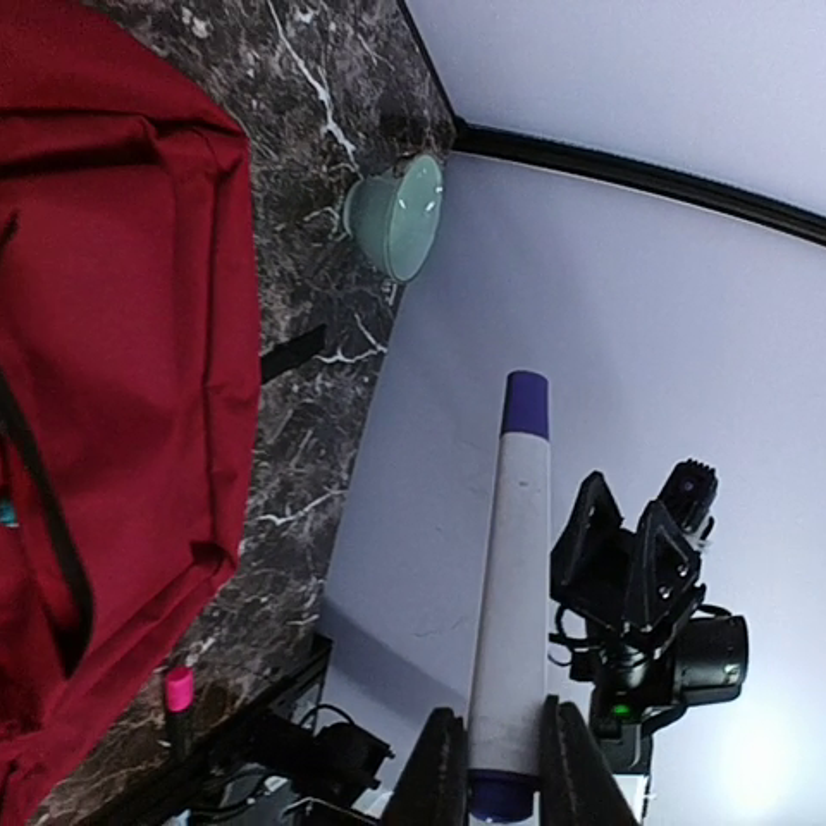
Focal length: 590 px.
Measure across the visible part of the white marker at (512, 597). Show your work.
True size ≈ 1.2 cm
Endpoints: (485, 595), (546, 600)
Size in the image = √((546 − 485)² + (600 − 595)²) = 61 px
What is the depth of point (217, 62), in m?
0.276
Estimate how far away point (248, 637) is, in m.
0.521
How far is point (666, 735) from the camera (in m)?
0.692
